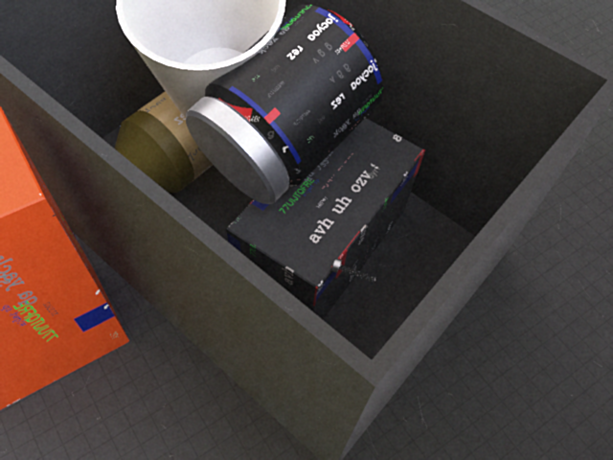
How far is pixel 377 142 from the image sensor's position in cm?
37.6

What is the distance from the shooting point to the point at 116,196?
0.27m

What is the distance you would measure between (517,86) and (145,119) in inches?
9.28

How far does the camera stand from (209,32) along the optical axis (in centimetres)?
39.1

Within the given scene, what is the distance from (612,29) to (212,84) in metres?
0.44

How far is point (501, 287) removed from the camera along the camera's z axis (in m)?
0.41

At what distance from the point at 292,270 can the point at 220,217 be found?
0.395 ft

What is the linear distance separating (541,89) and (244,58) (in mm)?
158

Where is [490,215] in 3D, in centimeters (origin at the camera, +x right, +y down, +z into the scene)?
(12.7, -1.0, 40.2)

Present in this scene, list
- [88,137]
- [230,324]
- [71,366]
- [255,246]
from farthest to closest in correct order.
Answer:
[71,366] > [255,246] > [230,324] > [88,137]

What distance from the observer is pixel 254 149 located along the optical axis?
29.4 centimetres

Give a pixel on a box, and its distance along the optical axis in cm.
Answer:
(330,216), 34.5 cm

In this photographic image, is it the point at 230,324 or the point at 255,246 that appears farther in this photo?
the point at 255,246

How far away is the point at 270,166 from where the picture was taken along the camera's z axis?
11.82 inches

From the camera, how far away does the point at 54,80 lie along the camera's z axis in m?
0.39

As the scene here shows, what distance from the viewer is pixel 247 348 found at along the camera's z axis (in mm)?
286

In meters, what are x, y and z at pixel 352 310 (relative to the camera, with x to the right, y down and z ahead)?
(0.031, 0.054, 0.393)

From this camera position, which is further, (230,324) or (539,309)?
(539,309)
